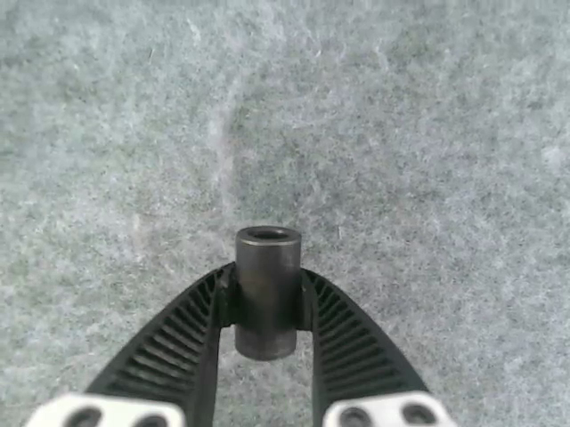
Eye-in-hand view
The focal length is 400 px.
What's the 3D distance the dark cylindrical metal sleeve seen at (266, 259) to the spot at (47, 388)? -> 0.111 m
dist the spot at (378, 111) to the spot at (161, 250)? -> 0.100 m
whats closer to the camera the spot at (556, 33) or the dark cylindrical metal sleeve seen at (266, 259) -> The dark cylindrical metal sleeve seen at (266, 259)
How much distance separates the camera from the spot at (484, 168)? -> 0.158 m
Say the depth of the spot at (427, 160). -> 0.157 m
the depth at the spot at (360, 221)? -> 0.157 m
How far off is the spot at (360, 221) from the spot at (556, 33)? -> 0.106 m
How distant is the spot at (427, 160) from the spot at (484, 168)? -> 0.023 m
